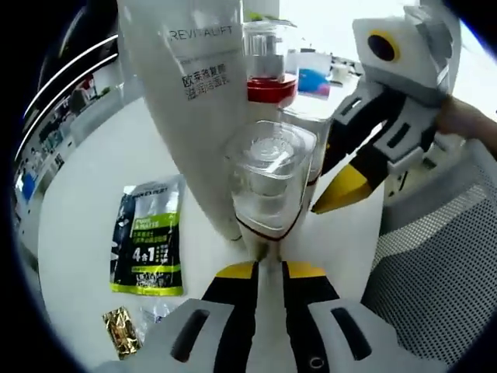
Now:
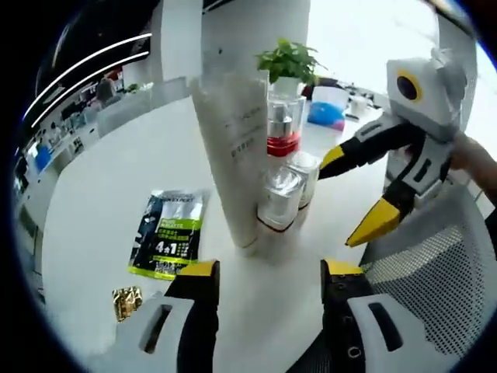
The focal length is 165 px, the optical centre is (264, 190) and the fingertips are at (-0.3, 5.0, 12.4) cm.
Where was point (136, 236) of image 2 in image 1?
[112, 245]
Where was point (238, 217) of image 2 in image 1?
[216, 196]
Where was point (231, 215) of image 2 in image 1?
[205, 196]
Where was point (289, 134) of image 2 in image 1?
[278, 73]
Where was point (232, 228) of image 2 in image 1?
[211, 213]
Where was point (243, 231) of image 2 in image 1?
[227, 216]
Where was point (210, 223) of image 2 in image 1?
[189, 214]
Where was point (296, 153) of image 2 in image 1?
[293, 100]
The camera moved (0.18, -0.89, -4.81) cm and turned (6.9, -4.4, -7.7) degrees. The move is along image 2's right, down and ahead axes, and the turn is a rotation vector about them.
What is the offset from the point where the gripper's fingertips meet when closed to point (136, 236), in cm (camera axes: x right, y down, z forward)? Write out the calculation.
Same point in image 1: (112, 245)
Lens distortion: too large to triangulate
Depth by eye ≈ 19.3 cm
Right of the camera ≈ -20.3 cm
Down from the camera ≈ 7.1 cm
Offset = (right, down, depth) - fingertips = (-20.3, 7.1, 19.3) - (-0.3, 5.0, 12.4) = (-20.0, 2.1, 6.9) cm
Between the fingers? no
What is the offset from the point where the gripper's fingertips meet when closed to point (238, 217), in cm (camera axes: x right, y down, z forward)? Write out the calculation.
Same point in image 1: (216, 196)
Lens distortion: small
Corrected for the turn = (216, 196) rotated by (-6.9, 4.4, 7.7) degrees = (227, 210)
Disparity in x = 227 - 238 = -11 px
Pixels from centre = 227 - 264 = -37 px
Depth = (focal length · move right - pixels from centre · move ahead) / disparity = (165 · 0.18 - (-37) · (-4.81)) / (-11) = (29.7 - 177.97) / (-11) = -148.27 / (-11) = 13.5 cm
Right of the camera = (x - centre x) · depth / focal length = (238 - 264) · 13.5 / 165 = -2.1 cm
Down from the camera = (y - centre y) · depth / focal length = (217 - 190) · 13.5 / 165 = 2.2 cm
Offset = (right, down, depth) - fingertips = (-2.1, 2.2, 13.5) - (-0.3, 5.0, 12.4) = (-1.8, -2.8, 1.1) cm
Between the fingers? no
